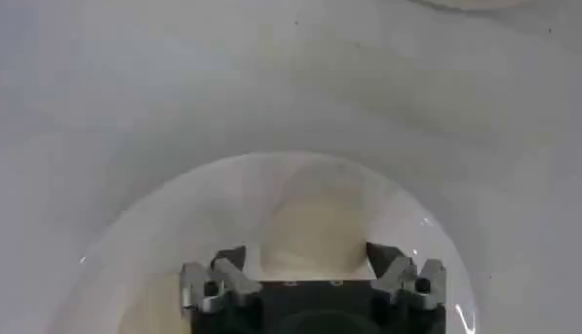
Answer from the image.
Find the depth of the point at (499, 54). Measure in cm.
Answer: The point at (499, 54) lies at roughly 26.5 centimeters from the camera.
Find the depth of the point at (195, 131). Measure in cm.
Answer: The point at (195, 131) lies at roughly 22.6 centimeters from the camera.
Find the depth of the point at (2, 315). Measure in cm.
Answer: The point at (2, 315) lies at roughly 20.5 centimeters from the camera.
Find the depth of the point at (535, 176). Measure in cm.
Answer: The point at (535, 176) lies at roughly 27.0 centimeters from the camera.
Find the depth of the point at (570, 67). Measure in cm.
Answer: The point at (570, 67) lies at roughly 27.6 centimeters from the camera.
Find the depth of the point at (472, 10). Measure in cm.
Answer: The point at (472, 10) lies at roughly 25.1 centimeters from the camera.
